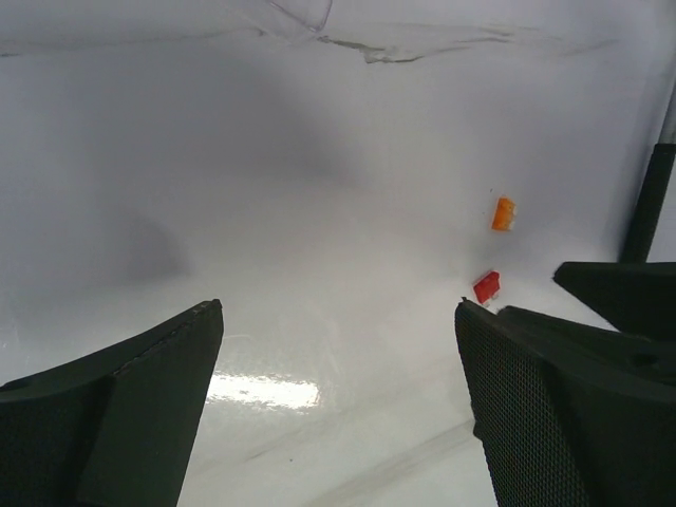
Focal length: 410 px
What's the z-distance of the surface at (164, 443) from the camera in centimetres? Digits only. 10
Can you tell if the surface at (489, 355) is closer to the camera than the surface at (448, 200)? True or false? true
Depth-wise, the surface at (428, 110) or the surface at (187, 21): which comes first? surface at (187, 21)
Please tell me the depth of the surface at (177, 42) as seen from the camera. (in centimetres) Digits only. 15
